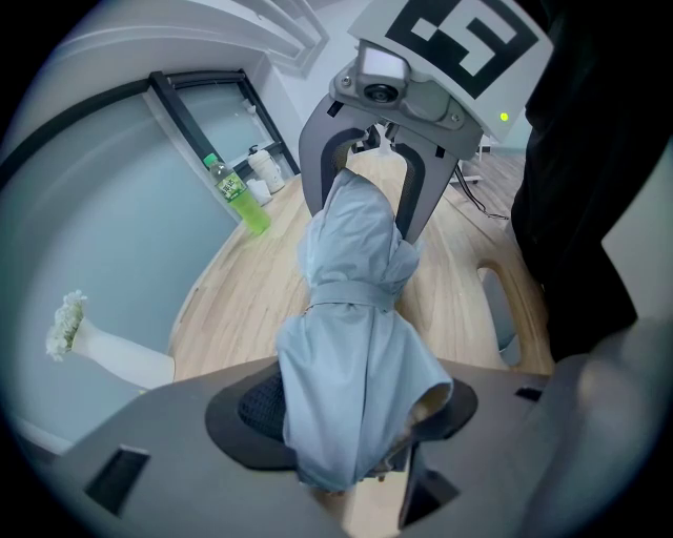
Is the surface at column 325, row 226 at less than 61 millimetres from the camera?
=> No.
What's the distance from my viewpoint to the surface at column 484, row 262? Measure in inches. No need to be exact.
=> 6 inches.
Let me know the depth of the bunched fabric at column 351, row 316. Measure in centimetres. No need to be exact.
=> 9 centimetres.
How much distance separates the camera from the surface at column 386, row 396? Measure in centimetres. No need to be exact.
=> 6 centimetres.
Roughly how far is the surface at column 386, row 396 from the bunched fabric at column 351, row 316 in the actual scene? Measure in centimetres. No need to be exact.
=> 5 centimetres.
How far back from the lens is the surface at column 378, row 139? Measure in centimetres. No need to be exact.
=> 141 centimetres.
